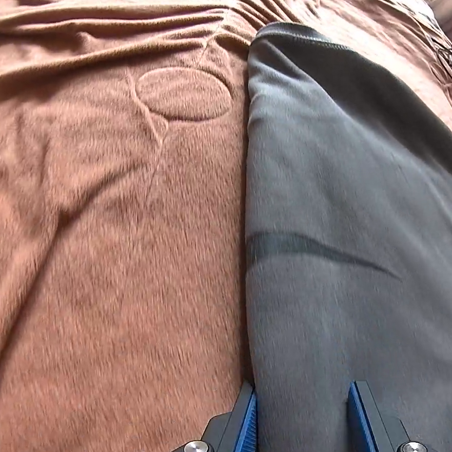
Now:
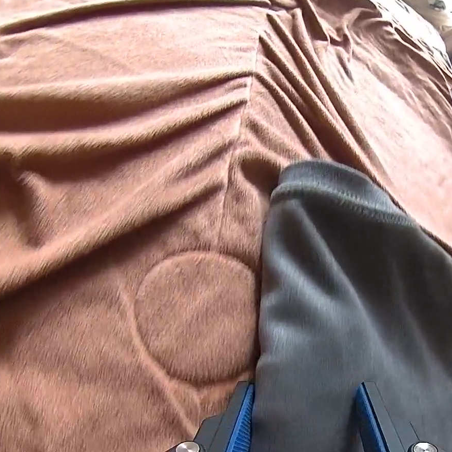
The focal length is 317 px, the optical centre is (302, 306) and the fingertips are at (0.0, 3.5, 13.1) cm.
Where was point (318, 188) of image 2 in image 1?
[288, 34]
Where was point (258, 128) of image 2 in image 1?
[232, 28]
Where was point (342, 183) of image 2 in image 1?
[308, 34]
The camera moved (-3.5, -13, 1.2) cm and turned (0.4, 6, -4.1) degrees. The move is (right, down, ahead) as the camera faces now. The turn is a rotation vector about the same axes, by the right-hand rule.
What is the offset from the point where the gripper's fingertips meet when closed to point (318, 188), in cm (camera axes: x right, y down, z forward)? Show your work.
In image 1: (288, 34)
Lens distortion: too large to triangulate
Depth ≈ 14.7 cm
Right of the camera ≈ 0.8 cm
Down from the camera ≈ -5.8 cm
Offset = (right, down, depth) − fingertips = (0.8, -5.8, 14.7) − (0.0, 3.5, 13.1) = (0.8, -9.3, 1.6) cm
Would closing now pinch that exact spot? no
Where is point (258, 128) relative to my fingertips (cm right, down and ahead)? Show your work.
In image 1: (232, 28)
Lens distortion: too large to triangulate
Depth ≈ 16.3 cm
Right of the camera ≈ -2.6 cm
Down from the camera ≈ -10.5 cm
Offset = (right, down, depth) − fingertips = (-2.6, -10.5, 16.3) − (0.0, 3.5, 13.1) = (-2.6, -14.0, 3.2) cm
Would closing now pinch that exact spot? no
